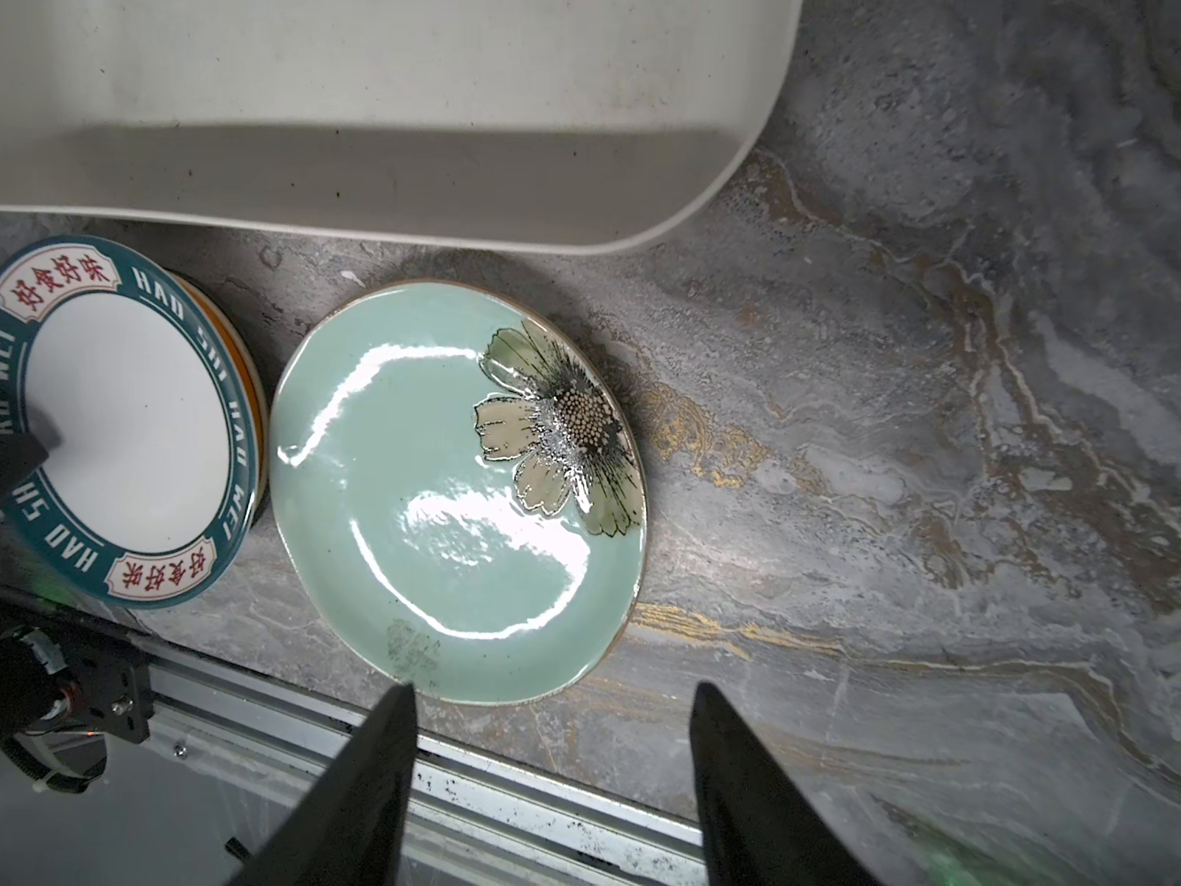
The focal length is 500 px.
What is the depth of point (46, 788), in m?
0.406
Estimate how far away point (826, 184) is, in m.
0.185
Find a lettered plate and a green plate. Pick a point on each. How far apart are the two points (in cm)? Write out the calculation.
Lettered plate: at (101, 361), depth ~ 26.4 cm
Green plate: at (460, 484), depth ~ 25.5 cm
Gap in the image plane ~ 20.2 cm
Depth gap = 26.4 - 25.5 = 0.9 cm
Distance = sqrt(gap in the image plane**2 + depth gap**2) = sqrt(20.2**2 + 0.9**2) = 20.2 cm
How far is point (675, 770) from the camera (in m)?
0.255
